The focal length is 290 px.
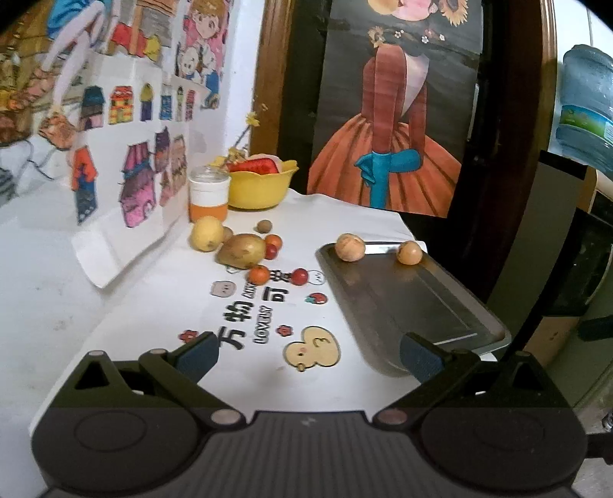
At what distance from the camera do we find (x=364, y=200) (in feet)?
3.440

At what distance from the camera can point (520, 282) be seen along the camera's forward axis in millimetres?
764

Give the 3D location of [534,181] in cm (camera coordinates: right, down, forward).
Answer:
(74.9, -28.2, 69.0)

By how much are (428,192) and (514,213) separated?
1.182 ft

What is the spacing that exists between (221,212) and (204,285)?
0.219 m

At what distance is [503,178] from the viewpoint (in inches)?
34.18

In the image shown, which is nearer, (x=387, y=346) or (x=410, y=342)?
(x=410, y=342)

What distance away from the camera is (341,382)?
263mm

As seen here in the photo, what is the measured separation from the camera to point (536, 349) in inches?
27.51

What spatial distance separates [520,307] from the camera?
0.752 m

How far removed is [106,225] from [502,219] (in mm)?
1152

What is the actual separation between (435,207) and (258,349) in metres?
1.021

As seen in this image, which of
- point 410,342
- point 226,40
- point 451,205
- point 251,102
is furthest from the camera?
point 451,205

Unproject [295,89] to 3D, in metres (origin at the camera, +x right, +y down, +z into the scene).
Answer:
(-0.044, -0.596, 0.830)

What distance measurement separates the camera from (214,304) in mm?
342

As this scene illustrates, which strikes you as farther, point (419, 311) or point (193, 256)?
point (193, 256)

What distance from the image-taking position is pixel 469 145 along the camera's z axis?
3.057ft

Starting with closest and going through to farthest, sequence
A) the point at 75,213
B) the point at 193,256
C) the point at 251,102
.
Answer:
1. the point at 75,213
2. the point at 193,256
3. the point at 251,102

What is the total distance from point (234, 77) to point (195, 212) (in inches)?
16.47

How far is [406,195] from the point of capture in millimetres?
1042

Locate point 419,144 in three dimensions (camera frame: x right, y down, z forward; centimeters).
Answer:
(41.4, -45.3, 93.7)

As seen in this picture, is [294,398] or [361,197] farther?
[361,197]

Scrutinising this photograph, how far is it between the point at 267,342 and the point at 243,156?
43.9cm
